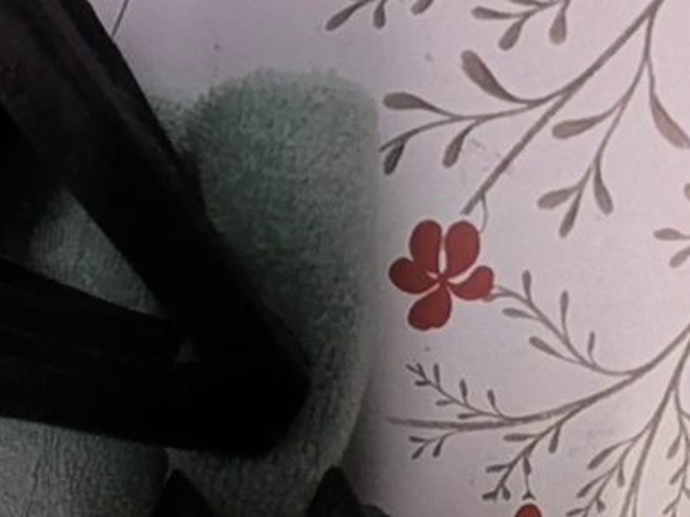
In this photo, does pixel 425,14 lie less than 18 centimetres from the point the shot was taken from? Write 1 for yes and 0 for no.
1
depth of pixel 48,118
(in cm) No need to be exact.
6 centimetres
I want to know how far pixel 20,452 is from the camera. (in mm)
108 millimetres
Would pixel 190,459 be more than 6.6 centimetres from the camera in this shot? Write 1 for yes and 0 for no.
1
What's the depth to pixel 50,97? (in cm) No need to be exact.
5 centimetres
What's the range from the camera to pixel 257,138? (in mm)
103 millimetres
